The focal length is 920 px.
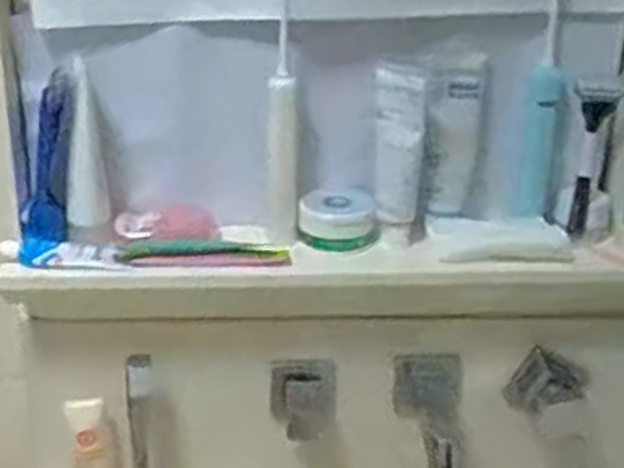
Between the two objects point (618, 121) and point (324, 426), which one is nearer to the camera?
point (618, 121)

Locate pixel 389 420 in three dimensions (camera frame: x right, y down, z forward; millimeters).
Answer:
(75, 184, 922)

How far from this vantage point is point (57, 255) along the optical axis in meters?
0.77

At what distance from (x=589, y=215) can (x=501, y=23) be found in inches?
7.54

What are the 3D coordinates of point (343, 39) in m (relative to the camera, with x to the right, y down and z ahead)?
(0.026, -0.161, 0.766)

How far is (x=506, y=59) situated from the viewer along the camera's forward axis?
797mm

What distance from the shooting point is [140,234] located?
2.605 feet

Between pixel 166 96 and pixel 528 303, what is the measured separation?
37.6 centimetres

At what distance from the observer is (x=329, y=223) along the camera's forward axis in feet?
2.72

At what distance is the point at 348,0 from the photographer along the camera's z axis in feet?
2.46

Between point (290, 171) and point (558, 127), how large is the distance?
0.777ft

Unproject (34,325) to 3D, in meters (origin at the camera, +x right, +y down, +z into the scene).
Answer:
(-0.263, 0.088, 0.856)

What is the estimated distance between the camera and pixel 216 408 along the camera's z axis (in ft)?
2.94

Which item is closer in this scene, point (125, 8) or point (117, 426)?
point (125, 8)

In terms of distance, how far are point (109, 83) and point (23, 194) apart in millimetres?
123

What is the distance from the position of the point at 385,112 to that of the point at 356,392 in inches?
11.25

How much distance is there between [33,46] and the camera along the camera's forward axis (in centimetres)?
76.1

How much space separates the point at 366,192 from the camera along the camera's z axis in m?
0.82

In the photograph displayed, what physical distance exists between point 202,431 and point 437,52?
1.383ft

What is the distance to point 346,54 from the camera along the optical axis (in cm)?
77.3

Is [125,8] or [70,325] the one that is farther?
[70,325]
